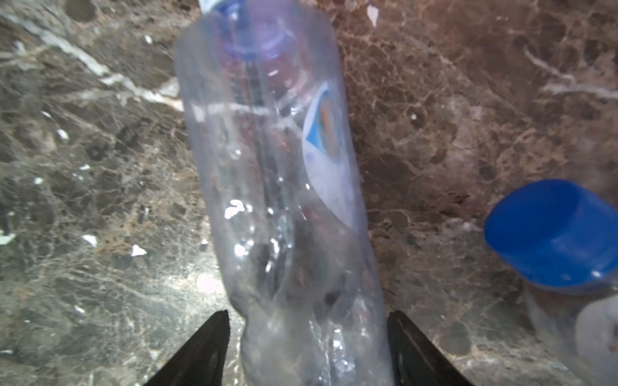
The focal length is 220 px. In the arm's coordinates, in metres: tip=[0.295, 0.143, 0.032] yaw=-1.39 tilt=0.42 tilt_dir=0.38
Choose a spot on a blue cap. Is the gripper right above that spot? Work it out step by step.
Blue cap: pixel (551, 234)
Where the gripper would land: (307, 299)
Error right in the picture ≈ 0.075 m
Error up in the picture ≈ 0.043 m
Picture right, in the arm's axes = (cos(yaw), sin(yaw)) = (cos(-1.39), sin(-1.39)) = (0.180, -0.984)
Picture up, in the arm's axes = (-sin(yaw), cos(yaw)) = (0.984, 0.180)
Move = error right * picture right + error up * picture up = 0.075 * (0.180, -0.984) + 0.043 * (0.984, 0.180) = (0.056, -0.066) m
New position = tip + move = (0.295, 0.143) + (0.056, -0.066) = (0.351, 0.077) m
Distance to move = sqrt(0.056^2 + (-0.066)^2) = 0.087 m
Lined up (within 0.02 m)? 0.087 >= 0.02, so no
